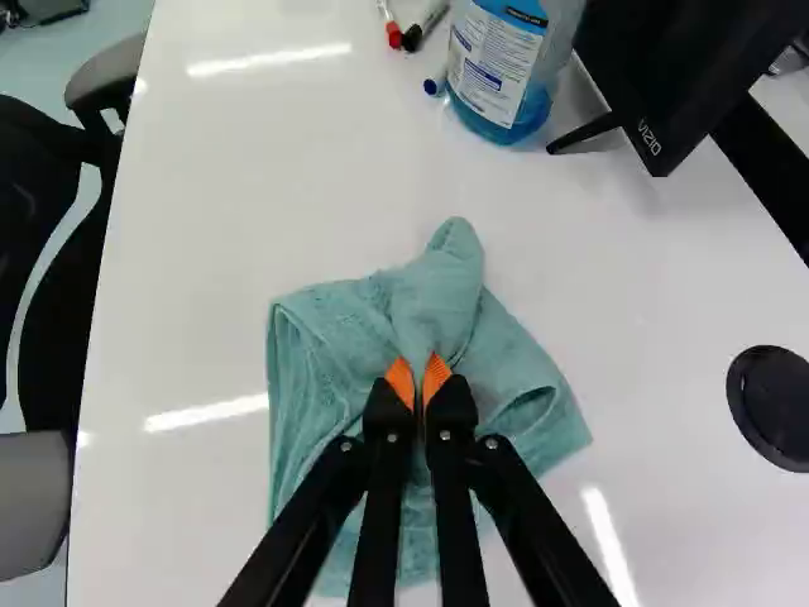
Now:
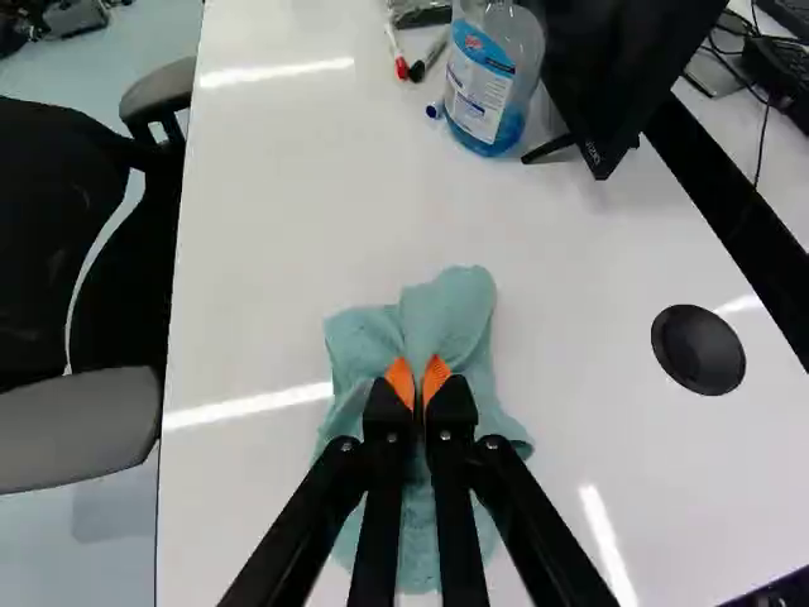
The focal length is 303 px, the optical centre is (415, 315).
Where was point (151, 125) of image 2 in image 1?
[103, 113]
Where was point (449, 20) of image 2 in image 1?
out of view
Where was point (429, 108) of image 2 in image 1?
[427, 82]
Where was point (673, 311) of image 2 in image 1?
[756, 356]
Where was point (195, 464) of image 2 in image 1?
[110, 581]
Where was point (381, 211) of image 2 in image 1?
[365, 218]
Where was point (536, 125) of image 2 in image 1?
[565, 107]
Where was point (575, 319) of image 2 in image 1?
[626, 367]
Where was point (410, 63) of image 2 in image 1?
[404, 28]
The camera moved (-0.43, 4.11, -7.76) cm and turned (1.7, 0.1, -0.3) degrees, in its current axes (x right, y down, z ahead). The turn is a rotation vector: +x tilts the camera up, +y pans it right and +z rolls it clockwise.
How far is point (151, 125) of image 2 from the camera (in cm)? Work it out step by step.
Same point in image 1: (103, 113)
Lens distortion: too large to triangulate
Depth ≈ 60.0 cm
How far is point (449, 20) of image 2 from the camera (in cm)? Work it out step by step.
Same point in image 1: out of view, so can't triangulate
Depth ≈ 48.6 cm
